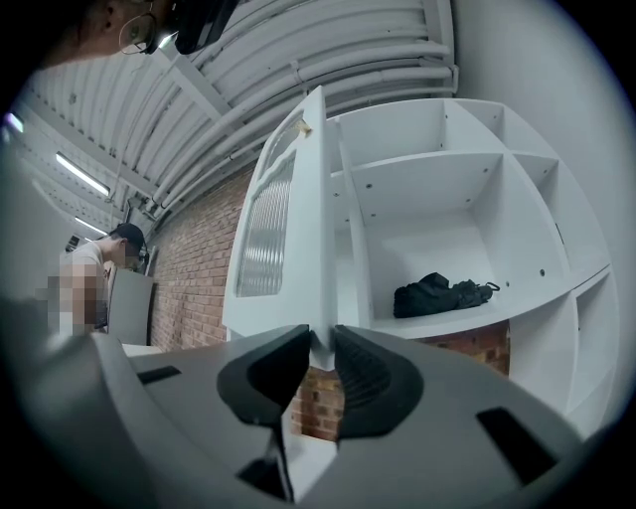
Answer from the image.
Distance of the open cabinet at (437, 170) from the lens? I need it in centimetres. 27.0 cm
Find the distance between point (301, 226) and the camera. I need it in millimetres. 149 mm
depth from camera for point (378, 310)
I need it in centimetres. 40.5 cm
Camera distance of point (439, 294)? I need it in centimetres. 29.1 cm
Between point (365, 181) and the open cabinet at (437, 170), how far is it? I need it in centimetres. 17.7 cm
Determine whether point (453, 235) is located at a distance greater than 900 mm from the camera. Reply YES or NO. NO
